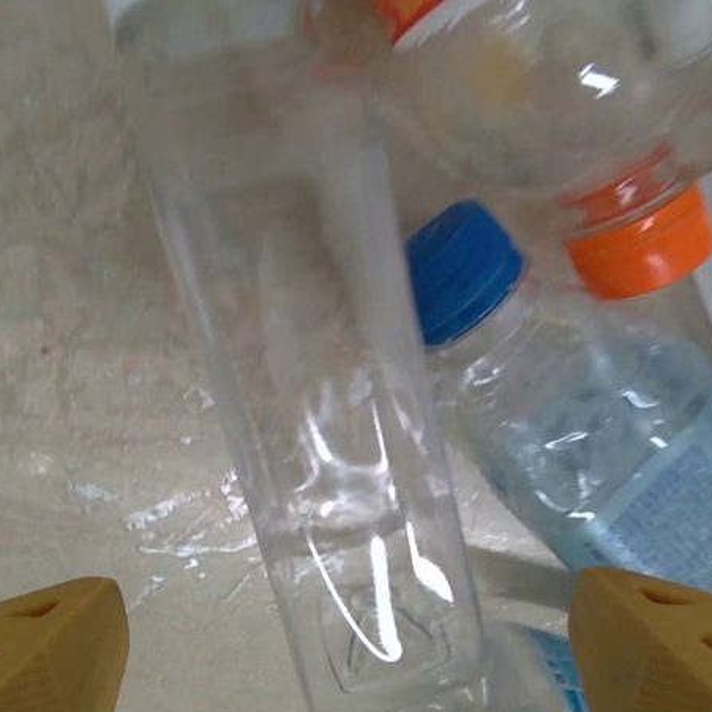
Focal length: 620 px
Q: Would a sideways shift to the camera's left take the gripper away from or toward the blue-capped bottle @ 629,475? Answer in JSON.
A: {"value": "away from"}
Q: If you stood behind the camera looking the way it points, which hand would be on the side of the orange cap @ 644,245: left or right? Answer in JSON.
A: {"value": "right"}
